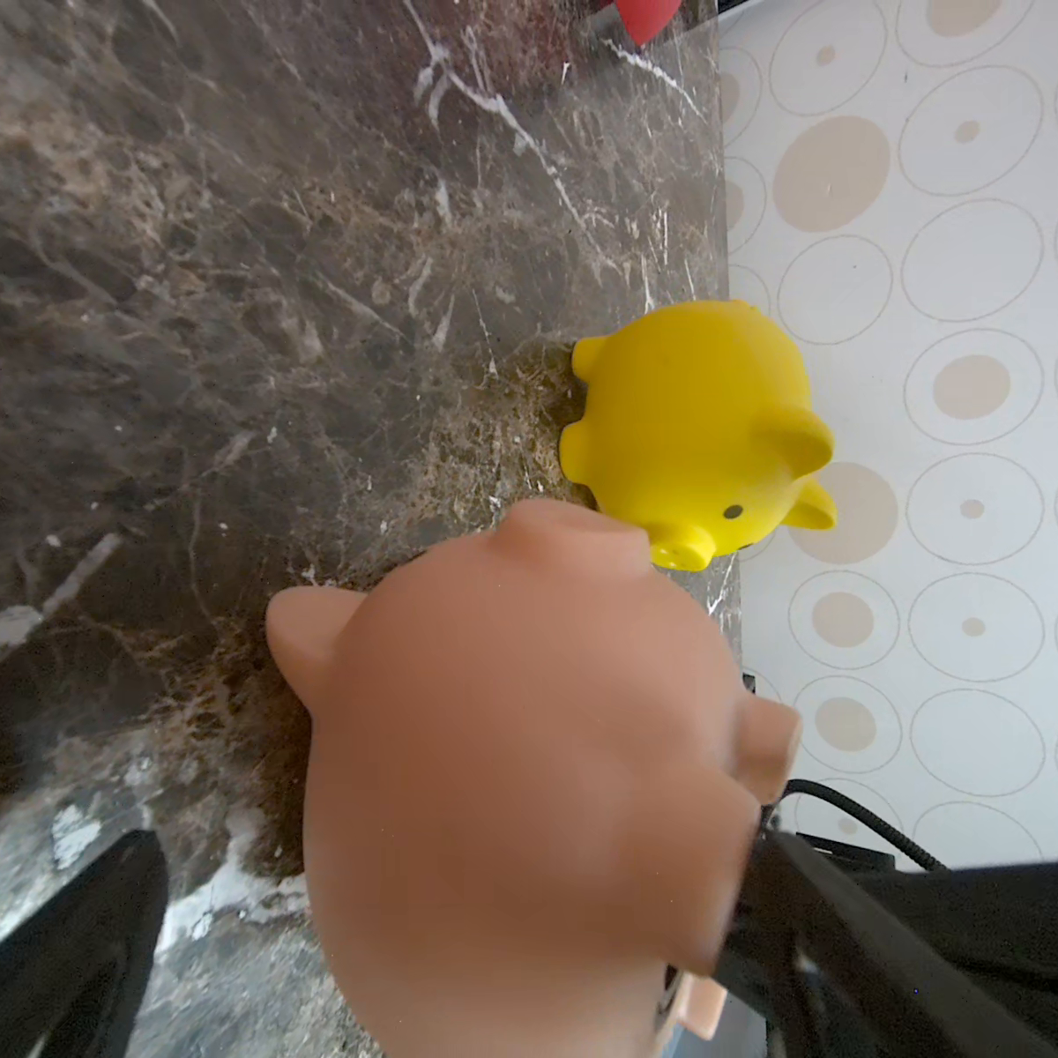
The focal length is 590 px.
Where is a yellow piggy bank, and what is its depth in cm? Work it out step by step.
Position in the image: (696, 446)
Endpoints: (652, 312), (729, 552)
Size in the image = sqrt((729 - 652)^2 + (552 - 312)^2) = 252 px
Real size ≈ 10.7 cm
Distance from the camera = focal length * real size / size in the image = 590 * 10.7 / 252 = 25.1 cm
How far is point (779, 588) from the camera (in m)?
0.697
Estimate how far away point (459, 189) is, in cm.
22.4
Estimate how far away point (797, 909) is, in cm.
8.3
